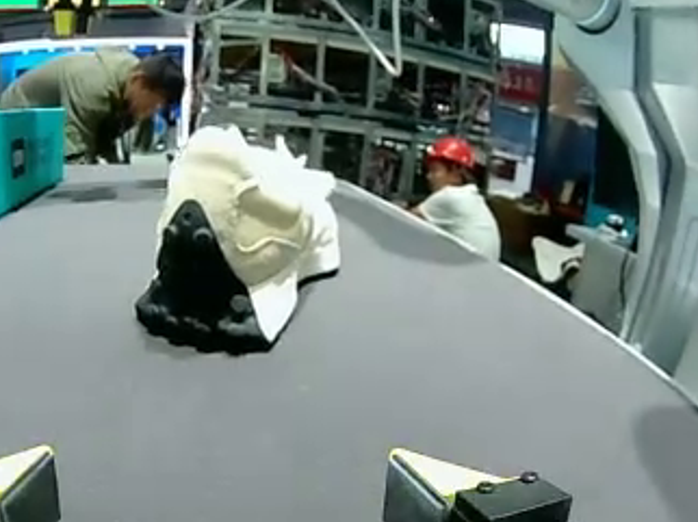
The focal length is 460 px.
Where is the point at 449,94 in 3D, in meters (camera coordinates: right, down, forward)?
(0.680, -1.054, 2.764)

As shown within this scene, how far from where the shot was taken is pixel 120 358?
22.4 cm

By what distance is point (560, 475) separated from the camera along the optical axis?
0.189 meters

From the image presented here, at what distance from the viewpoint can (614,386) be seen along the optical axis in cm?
28.5

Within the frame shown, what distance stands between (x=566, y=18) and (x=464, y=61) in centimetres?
229.4

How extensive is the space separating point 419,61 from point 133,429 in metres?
2.791

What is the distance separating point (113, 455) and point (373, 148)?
2.705 metres

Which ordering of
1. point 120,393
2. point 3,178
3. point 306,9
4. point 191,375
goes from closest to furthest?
point 120,393, point 191,375, point 3,178, point 306,9

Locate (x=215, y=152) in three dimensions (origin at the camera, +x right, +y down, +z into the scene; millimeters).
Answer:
(-69, -59, 234)

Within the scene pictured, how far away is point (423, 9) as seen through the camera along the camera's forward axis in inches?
97.70

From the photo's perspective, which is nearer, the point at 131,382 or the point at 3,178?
the point at 131,382

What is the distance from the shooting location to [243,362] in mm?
246

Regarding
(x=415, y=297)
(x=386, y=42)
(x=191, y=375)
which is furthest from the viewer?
(x=386, y=42)

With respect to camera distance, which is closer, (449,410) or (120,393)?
(120,393)

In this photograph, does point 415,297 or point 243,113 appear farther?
point 243,113

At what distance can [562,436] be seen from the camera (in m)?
0.222

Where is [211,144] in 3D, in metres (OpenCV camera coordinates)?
(-0.072, -0.064, 0.235)

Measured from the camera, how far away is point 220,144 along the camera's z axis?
0.236 metres

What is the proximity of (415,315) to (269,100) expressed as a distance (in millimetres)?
2313

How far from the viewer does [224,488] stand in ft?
0.505

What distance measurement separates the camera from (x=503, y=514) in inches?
2.65

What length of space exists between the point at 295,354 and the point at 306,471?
9.9 cm

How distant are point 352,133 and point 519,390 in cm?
253.3
